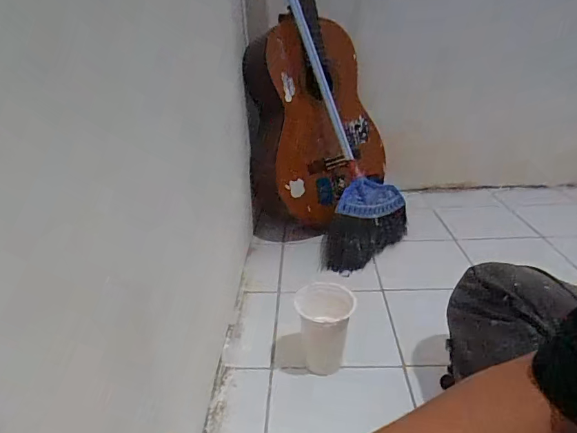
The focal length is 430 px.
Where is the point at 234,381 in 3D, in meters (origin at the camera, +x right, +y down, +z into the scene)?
(-0.081, 0.245, 0.634)

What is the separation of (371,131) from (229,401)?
29.67 inches

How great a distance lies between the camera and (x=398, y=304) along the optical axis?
0.799 meters

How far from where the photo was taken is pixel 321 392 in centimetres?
61.9

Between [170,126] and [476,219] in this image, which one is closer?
[170,126]

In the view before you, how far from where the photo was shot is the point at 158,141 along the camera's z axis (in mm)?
834

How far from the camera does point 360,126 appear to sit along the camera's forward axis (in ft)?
3.518

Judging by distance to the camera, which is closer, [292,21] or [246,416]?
[246,416]

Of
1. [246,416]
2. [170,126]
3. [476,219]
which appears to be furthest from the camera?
[476,219]

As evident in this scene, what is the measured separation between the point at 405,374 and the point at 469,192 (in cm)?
75.1

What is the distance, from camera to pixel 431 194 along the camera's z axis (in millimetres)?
1174

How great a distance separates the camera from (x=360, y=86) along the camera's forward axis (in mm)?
1049

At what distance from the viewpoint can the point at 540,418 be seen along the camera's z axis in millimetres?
286

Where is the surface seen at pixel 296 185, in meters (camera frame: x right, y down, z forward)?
(0.018, -0.068, 0.944)

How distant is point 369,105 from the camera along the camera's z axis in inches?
44.98

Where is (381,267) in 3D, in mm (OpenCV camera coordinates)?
(201, 109, 922)

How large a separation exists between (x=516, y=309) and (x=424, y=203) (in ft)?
2.145

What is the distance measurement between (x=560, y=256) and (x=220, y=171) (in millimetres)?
791

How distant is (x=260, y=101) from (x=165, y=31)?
36.4cm

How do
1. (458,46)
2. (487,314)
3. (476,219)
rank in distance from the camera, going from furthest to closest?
1. (476,219)
2. (458,46)
3. (487,314)

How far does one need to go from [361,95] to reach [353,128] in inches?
4.13

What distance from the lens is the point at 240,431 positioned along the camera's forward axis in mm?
563

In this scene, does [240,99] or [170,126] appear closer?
[170,126]
